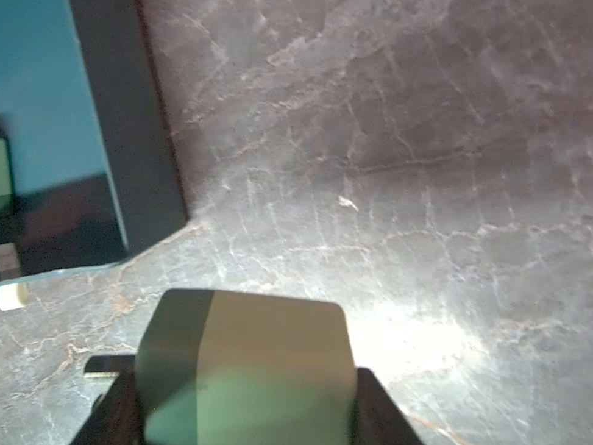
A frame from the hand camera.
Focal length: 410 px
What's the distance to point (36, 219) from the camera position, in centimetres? It's about 23.1 cm away.
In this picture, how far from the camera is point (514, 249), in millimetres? Approximately 191 mm.
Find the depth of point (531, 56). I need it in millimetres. 177 mm from the camera.
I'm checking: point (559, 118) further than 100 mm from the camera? yep
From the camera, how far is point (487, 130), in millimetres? That's 184 mm.
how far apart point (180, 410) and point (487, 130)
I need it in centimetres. My estimate is 16.2 cm.
